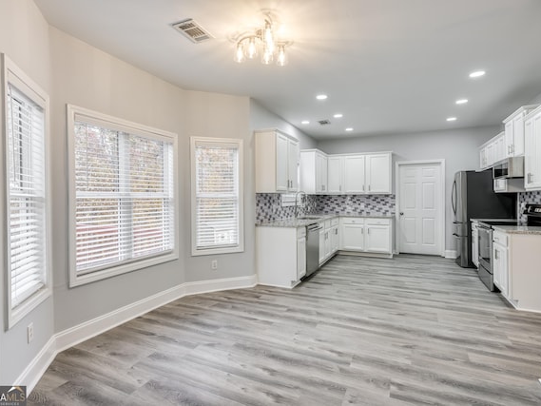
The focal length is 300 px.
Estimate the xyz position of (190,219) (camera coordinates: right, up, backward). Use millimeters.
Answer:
(-1057, -214, -3902)

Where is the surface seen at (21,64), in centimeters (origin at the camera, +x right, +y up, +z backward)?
(-168, 93, -199)

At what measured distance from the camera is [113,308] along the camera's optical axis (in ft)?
9.84

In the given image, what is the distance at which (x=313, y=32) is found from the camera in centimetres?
256

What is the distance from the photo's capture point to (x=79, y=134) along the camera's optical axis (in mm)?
2721

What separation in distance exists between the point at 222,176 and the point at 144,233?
1.30 metres

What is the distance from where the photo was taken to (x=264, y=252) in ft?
14.3

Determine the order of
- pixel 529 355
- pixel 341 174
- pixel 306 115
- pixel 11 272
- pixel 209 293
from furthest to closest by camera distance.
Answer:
pixel 341 174
pixel 306 115
pixel 209 293
pixel 529 355
pixel 11 272

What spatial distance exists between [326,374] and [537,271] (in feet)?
9.20

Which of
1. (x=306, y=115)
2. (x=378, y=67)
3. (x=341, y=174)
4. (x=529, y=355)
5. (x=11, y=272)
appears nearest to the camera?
(x=11, y=272)

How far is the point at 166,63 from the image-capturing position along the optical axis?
3125 millimetres

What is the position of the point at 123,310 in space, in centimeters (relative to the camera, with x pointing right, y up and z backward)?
(-155, -113, -309)

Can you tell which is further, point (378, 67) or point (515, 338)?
point (378, 67)

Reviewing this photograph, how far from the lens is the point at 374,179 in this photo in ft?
21.3

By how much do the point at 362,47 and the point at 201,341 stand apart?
3.12 meters

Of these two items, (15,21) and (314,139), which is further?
(314,139)

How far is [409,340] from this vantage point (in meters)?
2.64

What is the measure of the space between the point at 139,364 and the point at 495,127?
716cm

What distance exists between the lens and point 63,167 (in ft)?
8.40

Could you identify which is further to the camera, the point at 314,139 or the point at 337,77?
the point at 314,139

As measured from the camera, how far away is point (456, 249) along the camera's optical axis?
5.77 m

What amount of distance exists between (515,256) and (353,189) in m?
3.56

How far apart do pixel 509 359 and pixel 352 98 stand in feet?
11.3
